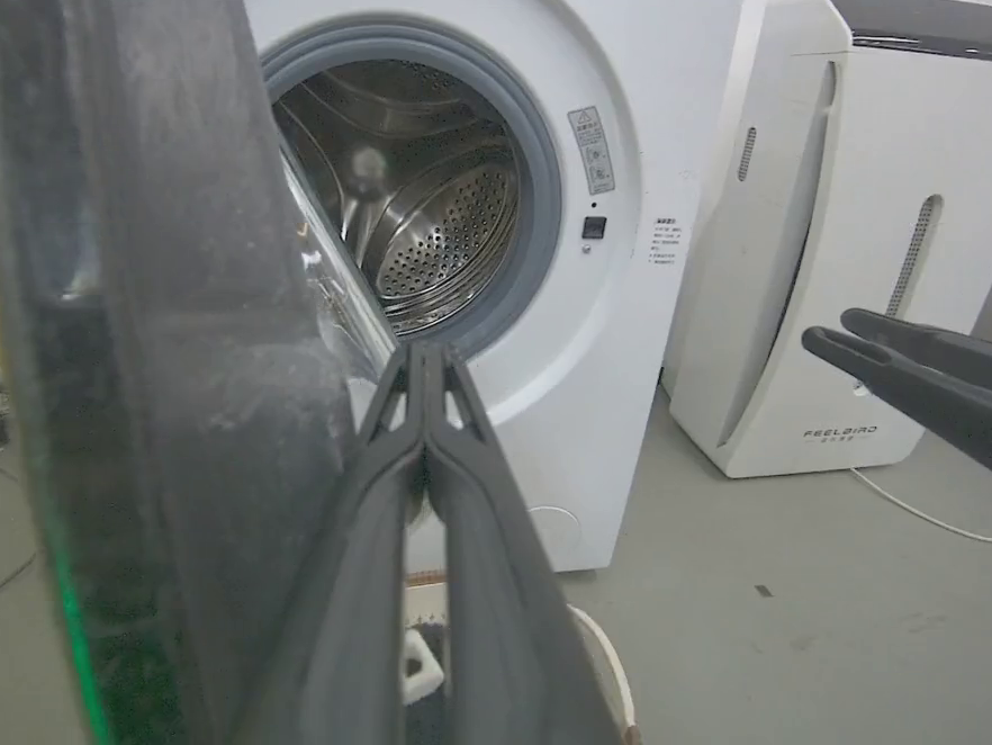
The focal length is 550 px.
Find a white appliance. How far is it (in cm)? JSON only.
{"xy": [903, 93], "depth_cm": 65.8}
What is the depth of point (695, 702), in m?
0.59
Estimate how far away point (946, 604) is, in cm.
70.6
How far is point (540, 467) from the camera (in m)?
0.64
